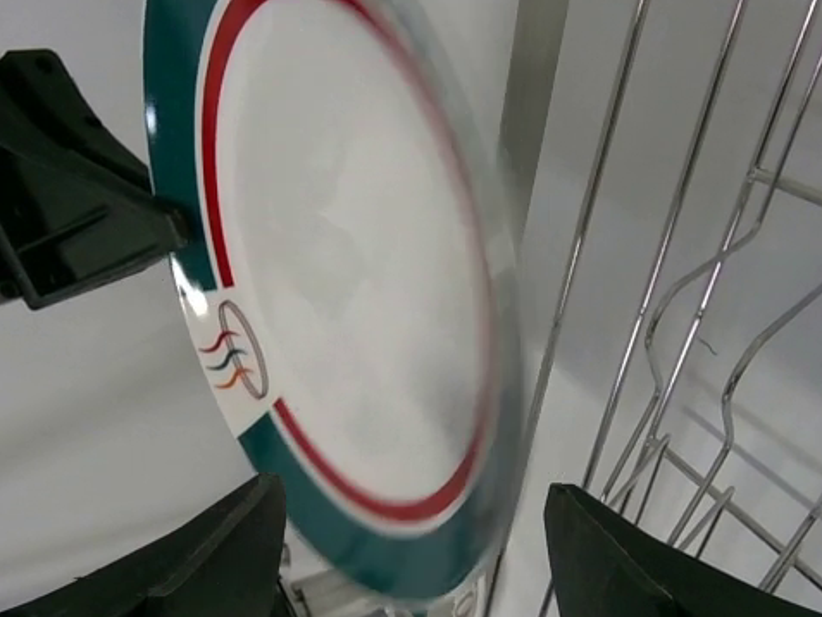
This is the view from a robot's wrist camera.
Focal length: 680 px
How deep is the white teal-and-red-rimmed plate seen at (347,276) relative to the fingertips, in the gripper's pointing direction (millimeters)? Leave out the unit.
71
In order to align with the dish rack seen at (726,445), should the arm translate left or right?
right
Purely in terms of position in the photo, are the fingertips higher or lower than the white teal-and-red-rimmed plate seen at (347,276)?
lower
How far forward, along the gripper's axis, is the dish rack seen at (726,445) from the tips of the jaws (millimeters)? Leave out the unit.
76
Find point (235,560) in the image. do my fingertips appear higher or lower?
higher
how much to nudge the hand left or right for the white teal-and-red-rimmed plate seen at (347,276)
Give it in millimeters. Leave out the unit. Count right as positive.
-18
